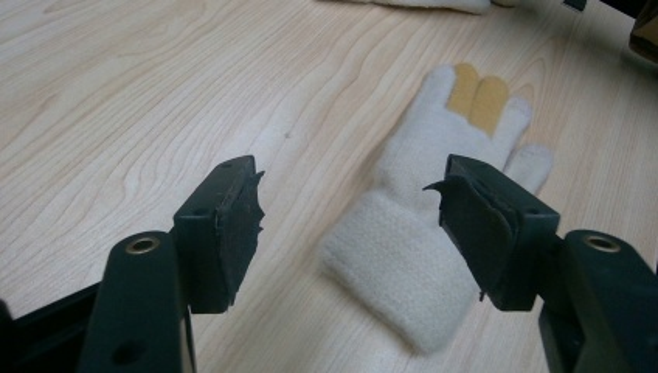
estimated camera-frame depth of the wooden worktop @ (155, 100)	0.206 metres
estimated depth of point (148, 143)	0.192 metres
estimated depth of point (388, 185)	0.179 metres
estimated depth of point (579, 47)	0.306 metres
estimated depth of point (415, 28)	0.279 metres
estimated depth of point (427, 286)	0.164 metres
